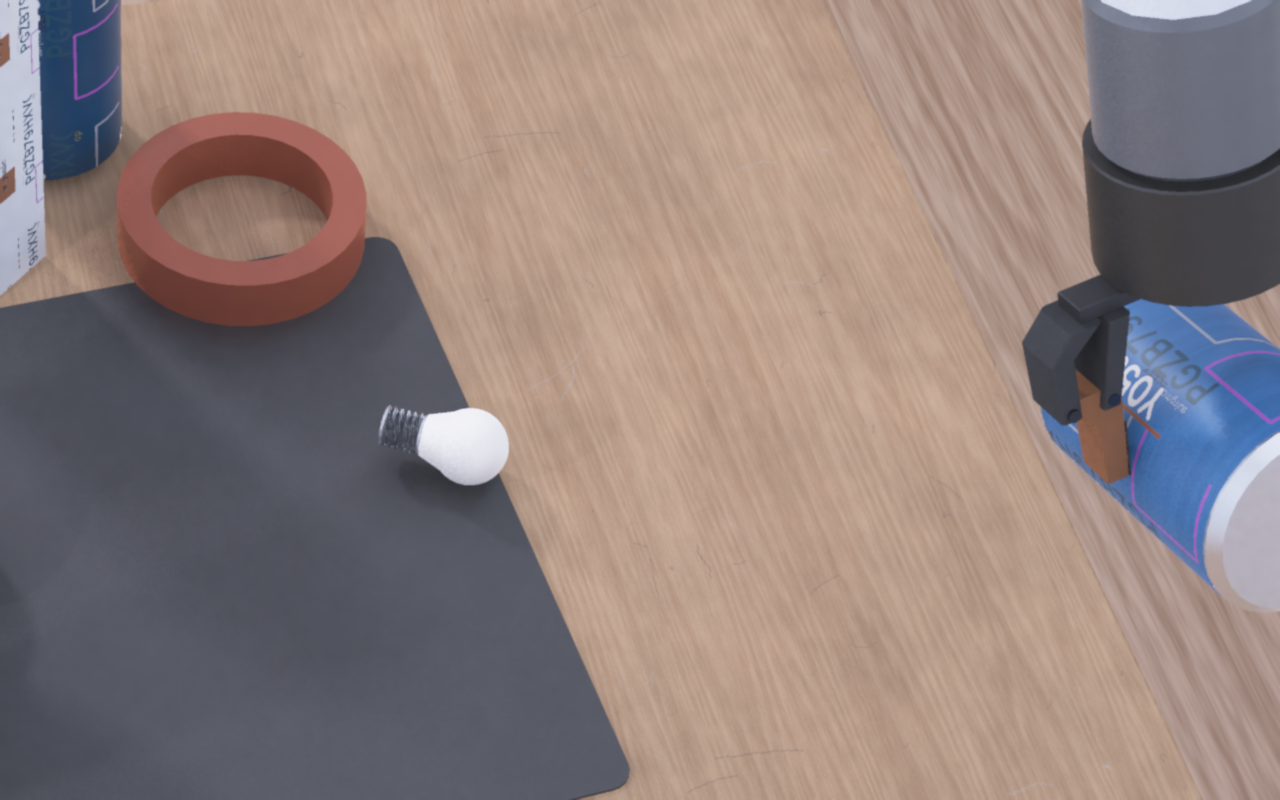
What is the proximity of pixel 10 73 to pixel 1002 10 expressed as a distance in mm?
1598

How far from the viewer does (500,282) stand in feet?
5.18

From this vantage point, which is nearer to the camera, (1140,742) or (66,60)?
(1140,742)

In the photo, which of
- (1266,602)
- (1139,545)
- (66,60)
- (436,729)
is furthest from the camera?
(1139,545)

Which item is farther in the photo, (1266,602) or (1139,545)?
(1139,545)

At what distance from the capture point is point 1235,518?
3.906ft

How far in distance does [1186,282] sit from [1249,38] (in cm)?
8.5

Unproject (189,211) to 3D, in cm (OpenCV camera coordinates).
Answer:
(-19.2, -8.0, 159.0)

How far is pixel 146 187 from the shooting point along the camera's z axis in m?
1.56

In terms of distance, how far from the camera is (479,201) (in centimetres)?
161.1

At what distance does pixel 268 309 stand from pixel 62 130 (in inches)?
4.73

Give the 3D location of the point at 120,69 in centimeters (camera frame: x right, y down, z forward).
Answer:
(-22.0, -14.0, 158.1)

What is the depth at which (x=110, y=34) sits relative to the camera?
155.1 centimetres

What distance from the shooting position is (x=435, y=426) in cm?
148.3

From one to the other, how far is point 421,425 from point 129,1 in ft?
4.78

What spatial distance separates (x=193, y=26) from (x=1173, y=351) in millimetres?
597

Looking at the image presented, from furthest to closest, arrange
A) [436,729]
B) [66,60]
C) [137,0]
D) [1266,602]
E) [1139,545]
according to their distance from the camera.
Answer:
[137,0]
[1139,545]
[66,60]
[436,729]
[1266,602]

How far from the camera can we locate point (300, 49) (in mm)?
1666

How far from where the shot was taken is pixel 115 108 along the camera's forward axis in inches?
62.45

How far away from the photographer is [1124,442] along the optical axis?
48.00 inches

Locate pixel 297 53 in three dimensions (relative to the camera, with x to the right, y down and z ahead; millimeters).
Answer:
(-153, -155, 1664)

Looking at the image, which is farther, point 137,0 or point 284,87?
point 137,0
